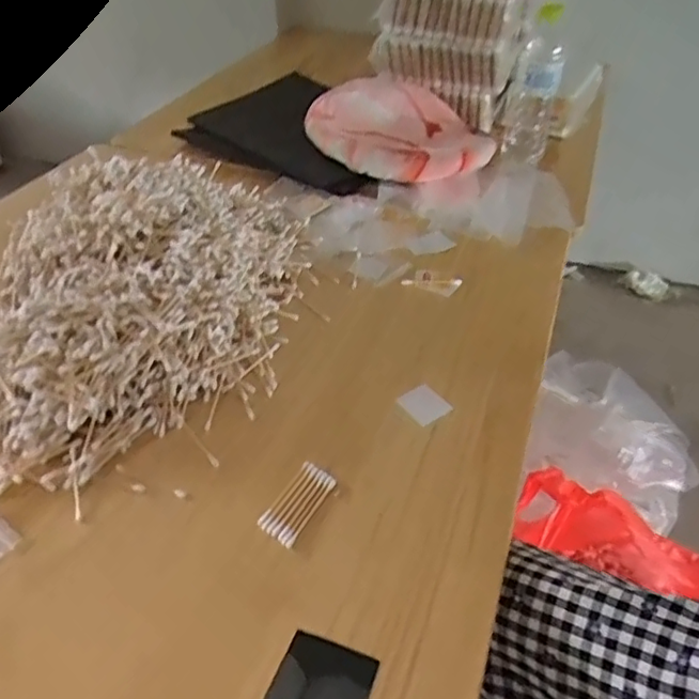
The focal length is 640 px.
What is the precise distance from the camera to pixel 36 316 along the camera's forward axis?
58.7cm

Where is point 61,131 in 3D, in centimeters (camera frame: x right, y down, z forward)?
(-99.6, -75.2, 221.7)

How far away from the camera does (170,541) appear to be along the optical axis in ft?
1.628

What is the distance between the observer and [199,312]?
0.649m

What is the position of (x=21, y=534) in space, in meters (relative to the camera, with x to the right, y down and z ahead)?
(-0.255, 0.144, 0.498)

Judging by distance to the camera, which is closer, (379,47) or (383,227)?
(383,227)

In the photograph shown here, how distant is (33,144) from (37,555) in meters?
2.133

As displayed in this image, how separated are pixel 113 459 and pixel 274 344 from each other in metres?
0.202

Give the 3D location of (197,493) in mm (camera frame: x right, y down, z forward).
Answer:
(-126, 119, 531)

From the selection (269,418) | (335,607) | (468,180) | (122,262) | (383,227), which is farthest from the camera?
(468,180)

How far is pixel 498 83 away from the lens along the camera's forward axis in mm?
1198

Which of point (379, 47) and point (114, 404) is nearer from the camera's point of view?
point (114, 404)

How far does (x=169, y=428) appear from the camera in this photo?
58.4 centimetres

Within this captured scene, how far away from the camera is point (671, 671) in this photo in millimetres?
416

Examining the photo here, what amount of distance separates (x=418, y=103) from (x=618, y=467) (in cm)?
75.1

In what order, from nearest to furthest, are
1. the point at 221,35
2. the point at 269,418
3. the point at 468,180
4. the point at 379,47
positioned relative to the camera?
the point at 269,418
the point at 468,180
the point at 379,47
the point at 221,35

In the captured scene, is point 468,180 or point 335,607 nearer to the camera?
point 335,607

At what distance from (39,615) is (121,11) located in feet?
6.419

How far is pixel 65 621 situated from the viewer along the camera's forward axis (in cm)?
45.3

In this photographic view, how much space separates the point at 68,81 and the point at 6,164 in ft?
1.222

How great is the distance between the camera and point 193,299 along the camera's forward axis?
2.137 feet

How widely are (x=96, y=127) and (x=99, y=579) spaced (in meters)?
2.079

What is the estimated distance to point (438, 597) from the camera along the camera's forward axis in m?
0.462
